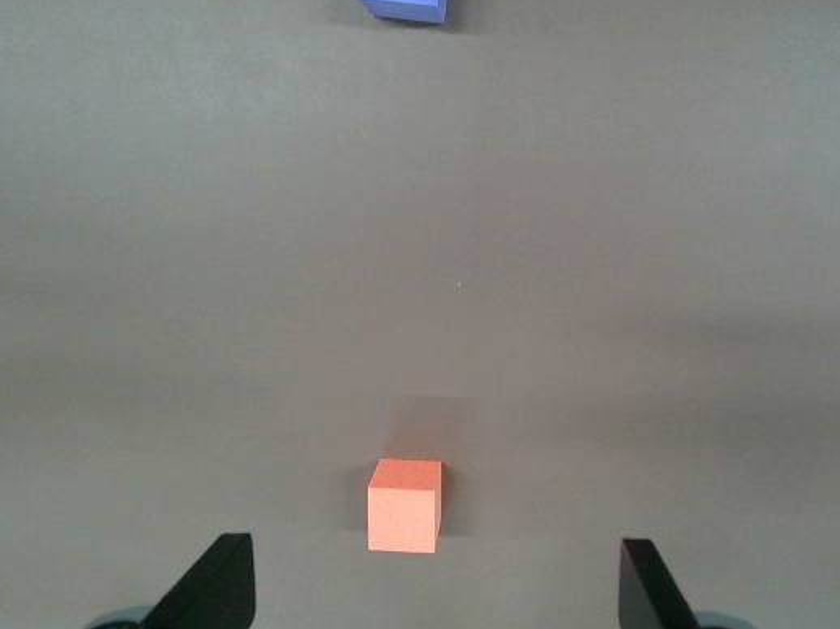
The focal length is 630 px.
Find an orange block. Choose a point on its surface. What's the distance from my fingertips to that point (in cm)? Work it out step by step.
Where the fingertips would meet: pixel (442, 550), depth ≈ 16.4 cm
Orange block: pixel (406, 485), depth ≈ 56.8 cm
Forward = object depth - fingertip depth = 56.8 - 16.4 = 40.4 cm
Right of the fingertips ≈ -6.0 cm
Down from the fingertips ≈ 8.8 cm
Total distance = √(forward² + right² + down²) = √(40.4² + (-6.0)² + 8.8²) = 41.8 cm
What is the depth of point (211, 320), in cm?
57.5
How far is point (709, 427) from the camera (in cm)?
59.3
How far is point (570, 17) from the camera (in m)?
0.504
